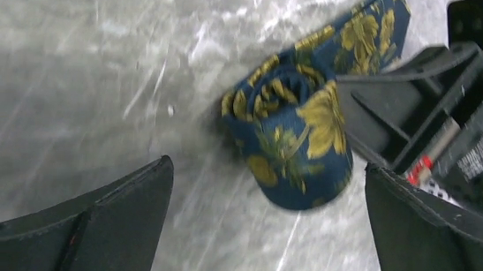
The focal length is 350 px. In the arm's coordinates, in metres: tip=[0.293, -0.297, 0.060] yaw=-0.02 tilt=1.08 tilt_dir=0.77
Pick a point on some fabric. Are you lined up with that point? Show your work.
Fabric: at (281, 113)
Spot straight below the gripper: (265, 167)
Gap right in the image ~ 0.005 m
Gap up in the image ~ 0.023 m
Image right, in the arm's axes = (cos(yaw), sin(yaw)) = (cos(-0.02), sin(-0.02)) = (1.000, -0.020)
Image up, in the arm's axes = (-sin(yaw), cos(yaw)) = (0.020, 1.000)
Move = gap right * image right + gap up * image up = 0.005 * (1.000, -0.020) + 0.023 * (0.020, 1.000) = (0.005, 0.023) m
New position = tip + move = (0.293, -0.297) + (0.005, 0.023) = (0.298, -0.274) m
Distance to move = sqrt(0.005**2 + 0.023**2) = 0.024 m
Lined up (within 0.02 m)? 0.024 >= 0.02, so no
